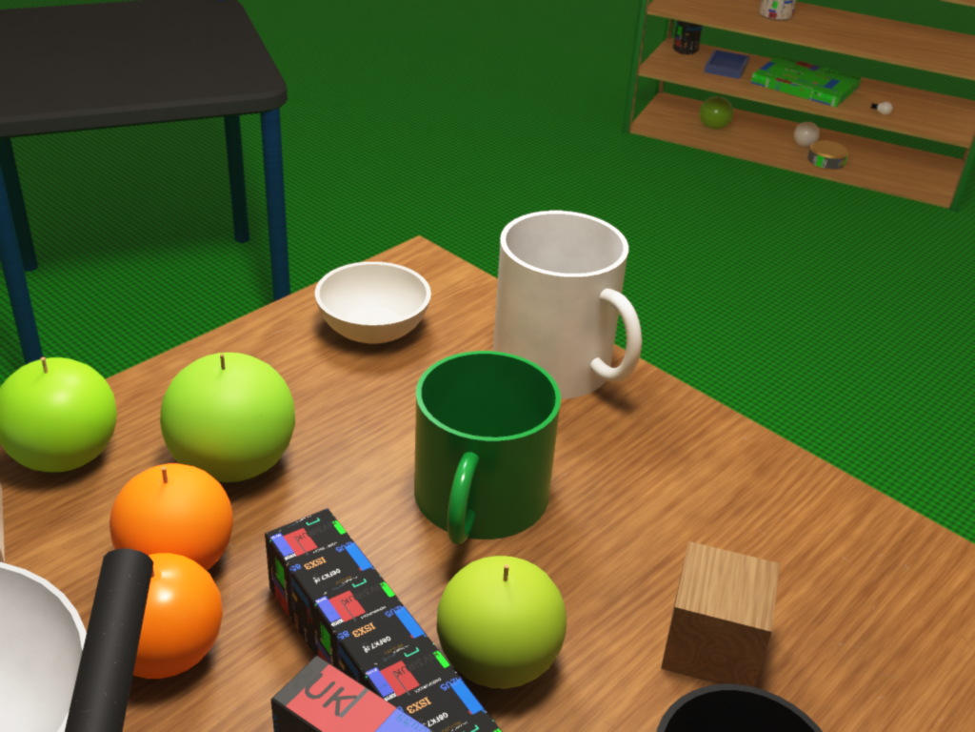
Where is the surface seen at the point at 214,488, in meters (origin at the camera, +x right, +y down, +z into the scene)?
(-0.152, 0.068, 0.627)

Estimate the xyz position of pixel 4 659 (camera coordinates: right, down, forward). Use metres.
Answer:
(-0.250, 0.151, 0.580)

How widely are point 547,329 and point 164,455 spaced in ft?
0.866

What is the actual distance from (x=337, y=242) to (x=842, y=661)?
164.7 cm

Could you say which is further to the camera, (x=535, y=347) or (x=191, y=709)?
(x=535, y=347)

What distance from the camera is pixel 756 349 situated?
193.5 centimetres

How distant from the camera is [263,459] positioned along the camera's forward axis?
679 millimetres

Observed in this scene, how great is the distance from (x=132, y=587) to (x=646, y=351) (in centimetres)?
150.0

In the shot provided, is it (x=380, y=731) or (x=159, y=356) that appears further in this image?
(x=159, y=356)

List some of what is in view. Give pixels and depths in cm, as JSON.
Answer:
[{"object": "mug", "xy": [564, 304], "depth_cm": 74.5}, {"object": "cube", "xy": [721, 616], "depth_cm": 57.5}]

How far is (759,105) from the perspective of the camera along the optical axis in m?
2.780

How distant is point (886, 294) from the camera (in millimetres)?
2100

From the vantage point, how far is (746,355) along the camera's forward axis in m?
1.919

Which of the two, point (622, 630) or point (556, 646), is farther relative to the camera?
point (622, 630)

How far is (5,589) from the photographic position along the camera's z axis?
0.588 meters

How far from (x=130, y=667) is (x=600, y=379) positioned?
0.426m

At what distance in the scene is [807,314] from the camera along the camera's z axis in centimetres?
203.3

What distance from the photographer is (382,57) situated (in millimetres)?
2893
